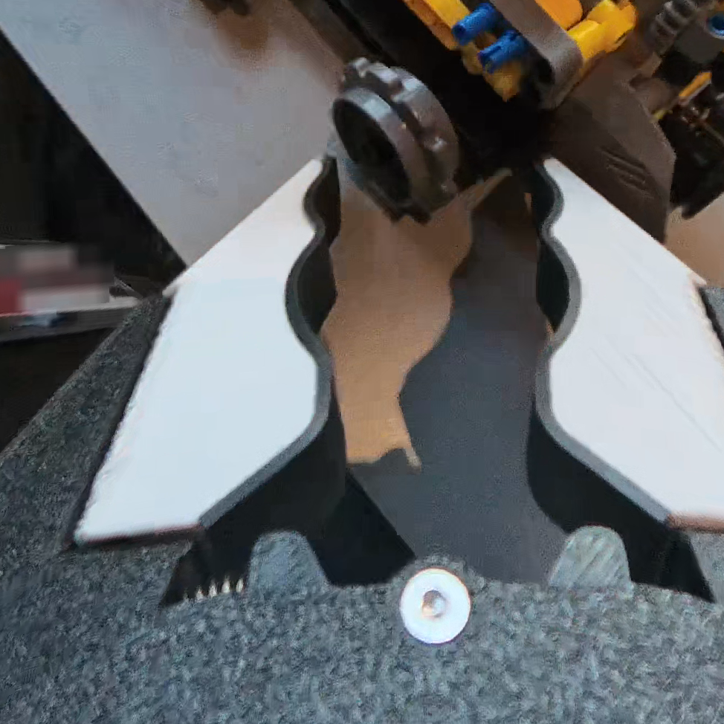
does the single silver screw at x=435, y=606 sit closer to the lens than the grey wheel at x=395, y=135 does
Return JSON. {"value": true}
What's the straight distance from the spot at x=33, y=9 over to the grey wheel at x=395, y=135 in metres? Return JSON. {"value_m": 0.115}
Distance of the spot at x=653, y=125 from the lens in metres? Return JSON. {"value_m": 0.110}
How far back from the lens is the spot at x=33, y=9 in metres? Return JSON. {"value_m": 0.157}
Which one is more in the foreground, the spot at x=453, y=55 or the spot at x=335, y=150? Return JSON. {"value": "spot at x=453, y=55"}
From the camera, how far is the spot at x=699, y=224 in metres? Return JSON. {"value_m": 0.156}
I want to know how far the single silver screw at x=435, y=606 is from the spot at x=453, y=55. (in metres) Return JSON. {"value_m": 0.125}
